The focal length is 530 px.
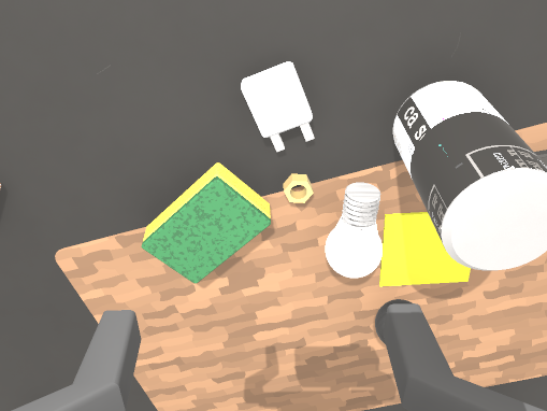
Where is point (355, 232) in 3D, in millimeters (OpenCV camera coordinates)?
(59, 20, 387)

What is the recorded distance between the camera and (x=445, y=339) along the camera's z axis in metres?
0.51

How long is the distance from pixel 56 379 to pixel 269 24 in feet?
1.33

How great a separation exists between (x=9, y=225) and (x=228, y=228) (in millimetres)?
178

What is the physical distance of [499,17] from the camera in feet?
1.10

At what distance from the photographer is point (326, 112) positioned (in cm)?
37.0

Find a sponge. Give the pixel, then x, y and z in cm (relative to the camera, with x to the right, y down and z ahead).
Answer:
(206,224), at (-4.9, 1.4, 38.9)

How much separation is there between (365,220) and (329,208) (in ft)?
0.14

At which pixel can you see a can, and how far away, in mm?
(478, 179), 266 mm

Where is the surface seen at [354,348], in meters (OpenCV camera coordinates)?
(0.077, 0.135, 0.512)

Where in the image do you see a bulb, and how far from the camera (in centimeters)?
(356, 234), 38.7 centimeters

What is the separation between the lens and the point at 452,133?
0.993ft

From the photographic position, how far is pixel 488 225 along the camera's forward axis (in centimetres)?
27.6

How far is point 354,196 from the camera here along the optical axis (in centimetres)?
37.6

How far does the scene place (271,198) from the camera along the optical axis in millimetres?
409

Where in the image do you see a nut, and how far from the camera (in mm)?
(298, 195), 402 mm

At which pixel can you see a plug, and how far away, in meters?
(277, 102), 0.347 meters

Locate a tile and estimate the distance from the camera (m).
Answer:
[416, 253], 0.443 m

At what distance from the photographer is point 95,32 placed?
33.2 cm
